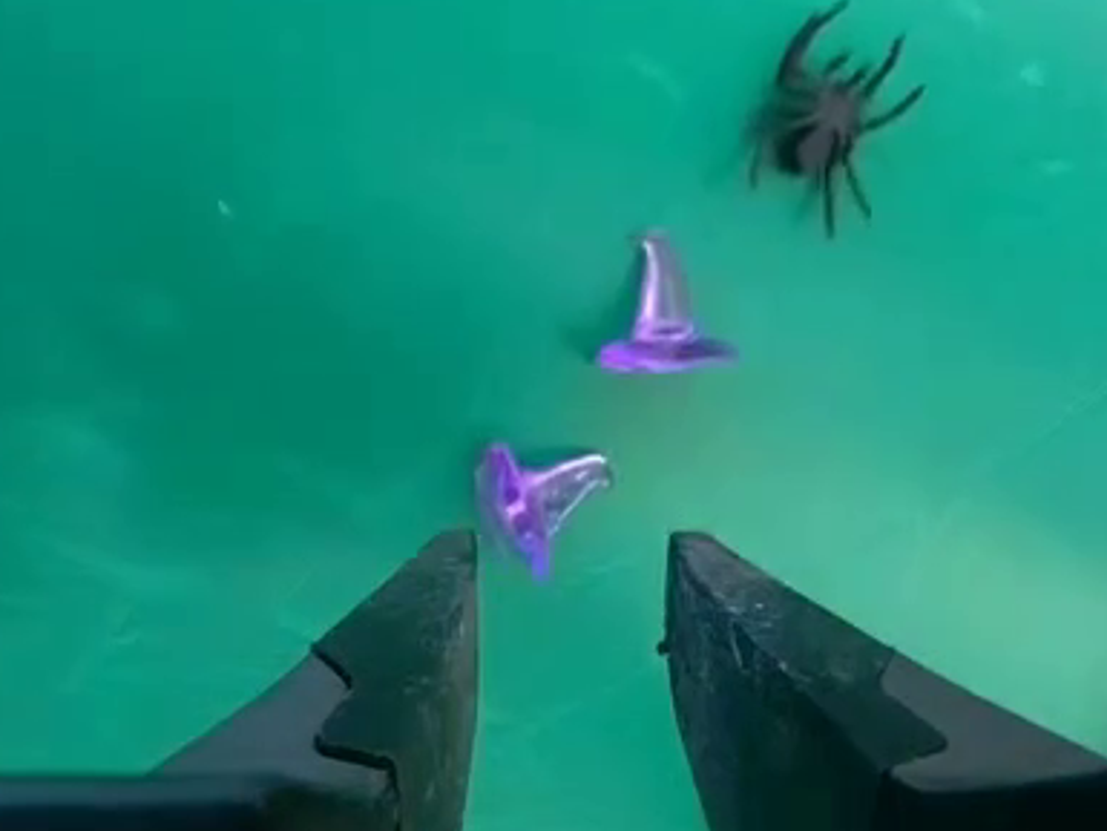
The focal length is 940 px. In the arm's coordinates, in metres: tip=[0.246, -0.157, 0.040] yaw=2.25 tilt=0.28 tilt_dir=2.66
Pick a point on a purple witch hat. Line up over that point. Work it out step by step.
Purple witch hat: pixel (524, 498)
Going straight down, the gripper lands at: (495, 469)
Gap right in the image ≈ 0.006 m
Gap up in the image ≈ -0.006 m
Image right, in the arm's axes = (cos(yaw), sin(yaw)) = (cos(2.25), sin(2.25)) = (-0.628, 0.778)
Image up, in the arm's axes = (-sin(yaw), cos(yaw)) = (-0.778, -0.628)
Move = gap right × image right + gap up × image up = 0.006 × (-0.628, 0.778) + (-0.006) × (-0.778, -0.628) = (0.001, 0.008) m
Target = tip + move = (0.246, -0.157) + (0.001, 0.008) = (0.247, -0.149) m
Length of the move = √(0.001² + 0.008²) = 0.008 m
Lined up before moving (within 0.02 m)? 0.008 < 0.02, so yes
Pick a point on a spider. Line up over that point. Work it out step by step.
Spider: pixel (812, 125)
Going straight down, the gripper lands at: (495, 469)
Gap right in the image ≈ 0.055 m
Gap up in the image ≈ 0.054 m
Image right, in the arm's axes = (cos(yaw), sin(yaw)) = (cos(2.25), sin(2.25)) = (-0.628, 0.778)
Image up, in the arm's axes = (-sin(yaw), cos(yaw)) = (-0.778, -0.628)
Move = gap right × image right + gap up × image up = 0.055 × (-0.628, 0.778) + 0.054 × (-0.778, -0.628) = (-0.077, 0.009) m
Target = tip + move = (0.246, -0.157) + (-0.077, 0.009) = (0.169, -0.148) m
Length of the move = √((-0.077)² + 0.009²) = 0.078 m
Lined up before moving (within 0.02 m)? 0.078 ≥ 0.02, so no
